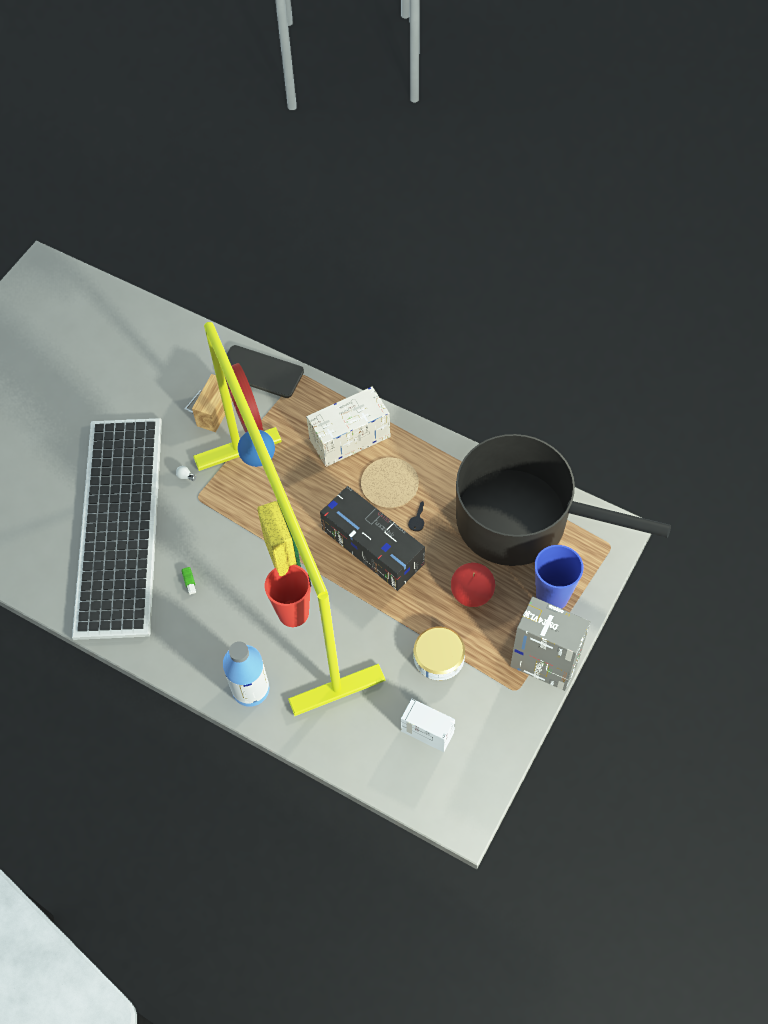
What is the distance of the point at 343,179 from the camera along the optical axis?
3754 mm

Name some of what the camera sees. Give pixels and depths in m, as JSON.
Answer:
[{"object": "ball", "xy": [251, 451], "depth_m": 1.895}, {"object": "bottle", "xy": [246, 674], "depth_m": 1.966}]

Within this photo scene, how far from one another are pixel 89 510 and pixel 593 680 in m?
1.318

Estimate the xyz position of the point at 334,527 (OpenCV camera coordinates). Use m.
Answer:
(-0.085, 0.027, 2.168)

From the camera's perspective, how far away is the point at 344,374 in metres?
3.413

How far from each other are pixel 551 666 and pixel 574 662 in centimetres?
4.1

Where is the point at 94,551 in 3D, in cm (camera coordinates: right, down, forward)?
(-50.5, 6.9, 220.0)

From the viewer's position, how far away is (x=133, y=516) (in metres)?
2.229

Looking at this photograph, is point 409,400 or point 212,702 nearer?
point 212,702

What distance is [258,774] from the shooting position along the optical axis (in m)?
2.881

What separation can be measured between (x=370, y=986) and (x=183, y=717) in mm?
742

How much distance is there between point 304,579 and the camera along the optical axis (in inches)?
75.02

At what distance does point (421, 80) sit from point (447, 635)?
2.427 m

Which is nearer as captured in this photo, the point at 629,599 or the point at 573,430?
the point at 629,599

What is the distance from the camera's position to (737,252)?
141.26 inches

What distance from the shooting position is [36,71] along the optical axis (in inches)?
157.62

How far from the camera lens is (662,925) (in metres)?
2.702
